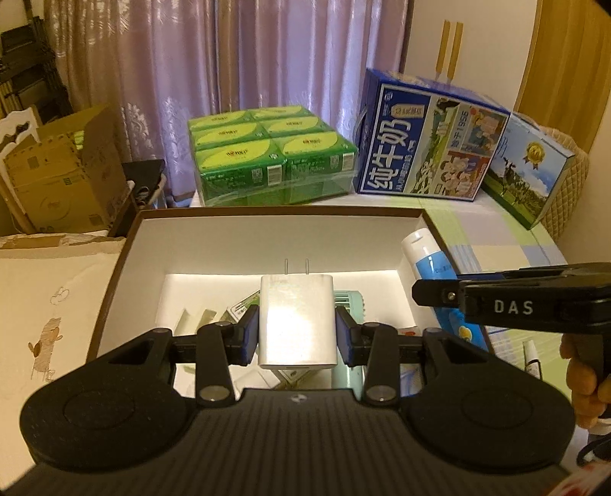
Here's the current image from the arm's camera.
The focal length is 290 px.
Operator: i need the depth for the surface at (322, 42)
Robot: About 105.4 cm
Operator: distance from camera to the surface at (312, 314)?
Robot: About 13.3 cm
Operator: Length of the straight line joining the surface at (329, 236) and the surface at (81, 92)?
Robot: About 145.0 cm
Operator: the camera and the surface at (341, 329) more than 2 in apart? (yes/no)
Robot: Yes
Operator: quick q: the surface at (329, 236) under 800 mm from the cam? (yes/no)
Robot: Yes
